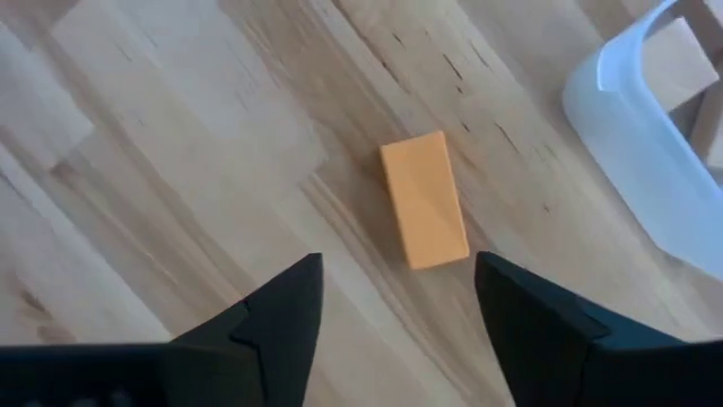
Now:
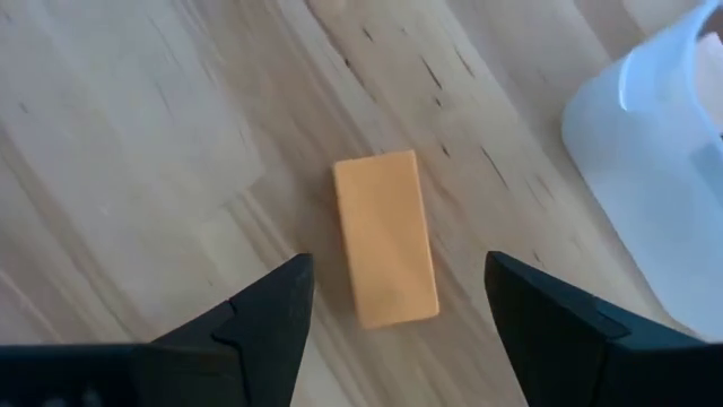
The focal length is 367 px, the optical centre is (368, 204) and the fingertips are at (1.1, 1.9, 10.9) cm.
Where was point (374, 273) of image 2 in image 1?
[417, 230]
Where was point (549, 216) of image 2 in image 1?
[556, 174]
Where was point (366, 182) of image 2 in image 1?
[407, 159]
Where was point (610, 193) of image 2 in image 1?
[607, 151]
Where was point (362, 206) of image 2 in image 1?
[406, 178]
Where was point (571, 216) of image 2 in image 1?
[573, 172]
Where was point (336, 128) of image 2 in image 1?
[379, 118]
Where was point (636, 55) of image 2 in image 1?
[608, 49]
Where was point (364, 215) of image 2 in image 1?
[408, 185]
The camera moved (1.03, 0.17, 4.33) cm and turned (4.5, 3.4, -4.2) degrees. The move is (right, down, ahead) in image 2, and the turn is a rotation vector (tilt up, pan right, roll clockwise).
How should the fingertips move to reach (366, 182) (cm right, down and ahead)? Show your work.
Same point in image 1: (407, 159)
Lens distortion: small
With the camera's turn undone = (407, 159) rotated by (-4.5, -3.4, 4.2) degrees = (387, 190)
Shift in x = 387 - 366 = 21 px
Pixels from centre = 387 - 368 = 19 px
Depth = (focal length * move right - pixels from centre * move ahead) / shift = (367 * 1.03 - 19 * 4.33) / 21 = (378.01 - 82.27) / 21 = 295.74 / 21 = 14.1 cm
Right of the camera = (x - centre x) * depth / focal length = (366 - 368) * 14.1 / 367 = -0.1 cm
Down from the camera = (y - centre y) * depth / focal length = (182 - 204) * 14.1 / 367 = -0.8 cm
Offset = (right, down, depth) - fingertips = (-0.1, -0.8, 14.1) - (1.1, 1.9, 10.9) = (-1.2, -2.7, 3.2) cm
If I closed now, would that point be between the fingertips? no
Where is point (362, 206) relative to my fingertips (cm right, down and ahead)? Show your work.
Same point in image 1: (406, 178)
Lens distortion: small
With the camera's turn undone = (406, 178) rotated by (-4.5, -3.4, 4.2) degrees = (385, 209)
Shift in x = 385 - 362 = 23 px
Pixels from centre = 385 - 368 = 17 px
Depth = (focal length * move right - pixels from centre * move ahead) / shift = (367 * 1.03 - 17 * 4.33) / 23 = (378.01 - 73.61) / 23 = 304.4 / 23 = 13.2 cm
Right of the camera = (x - centre x) * depth / focal length = (362 - 368) * 13.2 / 367 = -0.2 cm
Down from the camera = (y - centre y) * depth / focal length = (206 - 204) * 13.2 / 367 = 0.1 cm
Offset = (right, down, depth) - fingertips = (-0.2, 0.1, 13.2) - (1.1, 1.9, 10.9) = (-1.3, -1.8, 2.3) cm
If I closed now, would that point be between the fingertips? no
